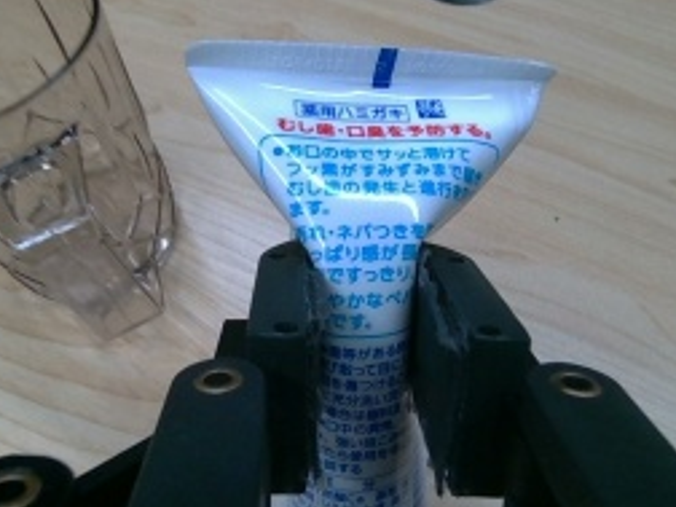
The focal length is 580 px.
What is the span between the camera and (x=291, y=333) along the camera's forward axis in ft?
0.250

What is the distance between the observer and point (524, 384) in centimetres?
7.5

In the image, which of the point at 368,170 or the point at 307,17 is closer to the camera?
the point at 368,170

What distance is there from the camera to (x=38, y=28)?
18.9cm

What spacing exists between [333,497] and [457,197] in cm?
6.0

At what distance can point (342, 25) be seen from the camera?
30.1cm

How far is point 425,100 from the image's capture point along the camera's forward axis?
0.095 meters

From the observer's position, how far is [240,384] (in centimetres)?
7.1

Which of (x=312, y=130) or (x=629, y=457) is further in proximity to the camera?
(x=312, y=130)

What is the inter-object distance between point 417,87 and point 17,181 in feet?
0.397

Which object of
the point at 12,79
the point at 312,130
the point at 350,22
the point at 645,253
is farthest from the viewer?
the point at 350,22

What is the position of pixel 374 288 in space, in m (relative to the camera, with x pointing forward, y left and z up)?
(0.097, -0.006, -0.006)

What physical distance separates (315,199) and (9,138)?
0.101 metres

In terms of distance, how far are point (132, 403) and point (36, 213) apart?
0.075 metres

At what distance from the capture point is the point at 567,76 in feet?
0.906

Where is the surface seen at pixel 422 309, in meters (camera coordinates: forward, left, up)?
(0.093, -0.013, -0.009)

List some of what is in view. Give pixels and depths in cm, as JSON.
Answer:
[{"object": "white toothpaste tube", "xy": [368, 151], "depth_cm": 9.4}]

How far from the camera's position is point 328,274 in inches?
3.79
